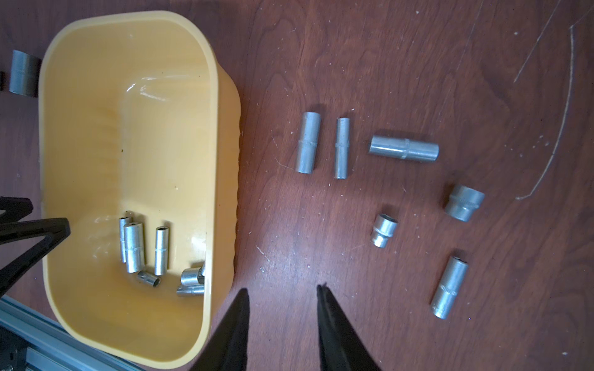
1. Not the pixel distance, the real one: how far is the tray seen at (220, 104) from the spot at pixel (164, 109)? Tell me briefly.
Roughly 4.4 inches in a straight line.
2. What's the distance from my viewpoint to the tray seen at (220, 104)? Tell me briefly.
Roughly 5.4 inches from the viewpoint.
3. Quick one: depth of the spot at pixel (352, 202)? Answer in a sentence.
I'd say 7.3 inches.
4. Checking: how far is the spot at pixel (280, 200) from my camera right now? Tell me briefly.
Around 7.7 inches.
